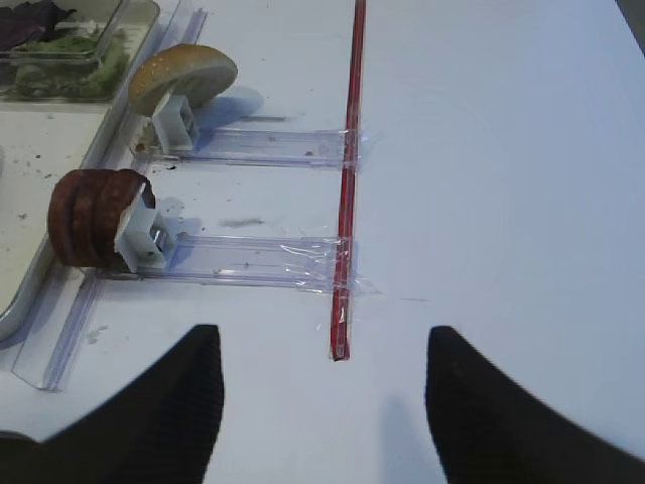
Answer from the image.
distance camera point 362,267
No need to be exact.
Approximately 33 centimetres.
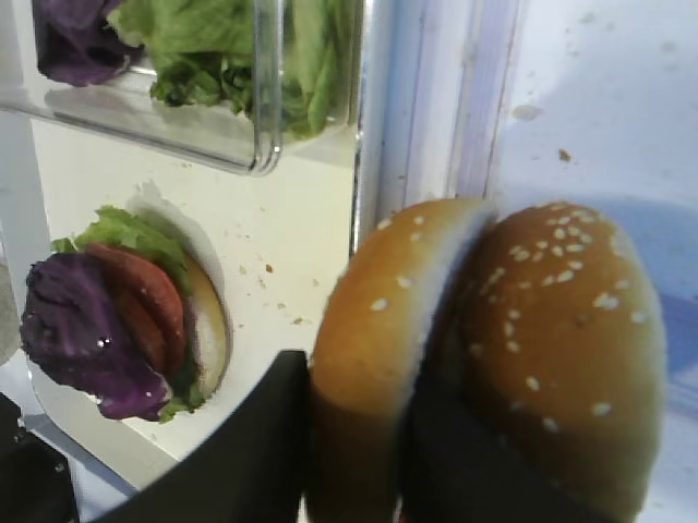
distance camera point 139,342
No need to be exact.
Approximately 24 centimetres.
